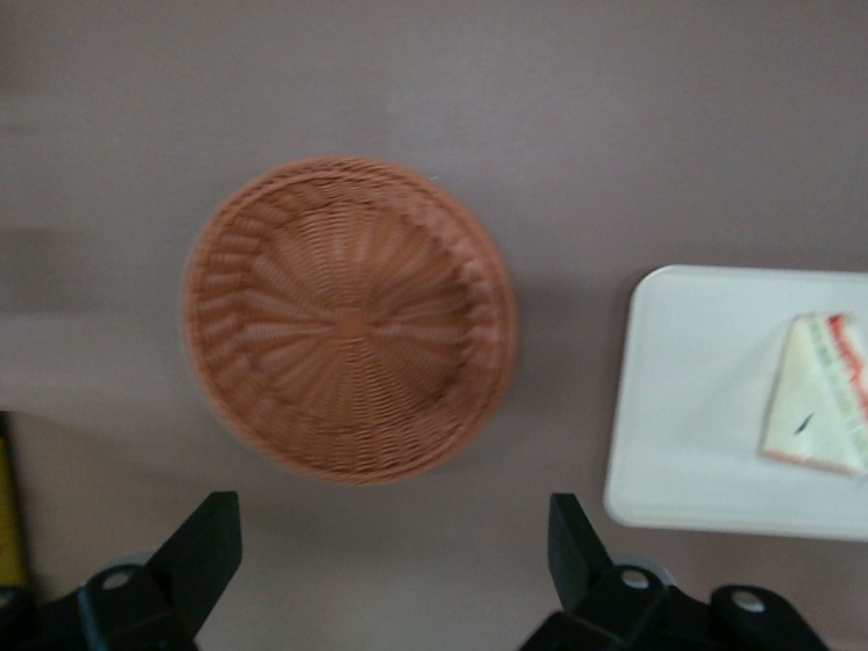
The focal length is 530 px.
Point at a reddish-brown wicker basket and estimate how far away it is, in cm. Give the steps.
Location: (350, 326)
Endpoints: (185, 320), (516, 320)
Apparent size = 516 − 185 = 331 px
Actual size ≈ 28.9 cm
Distance = focal length × actual size / apparent size = 530 × 28.9 / 331 = 46.3 cm
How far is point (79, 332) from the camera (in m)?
0.530
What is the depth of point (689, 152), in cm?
45.2
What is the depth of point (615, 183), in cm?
46.2
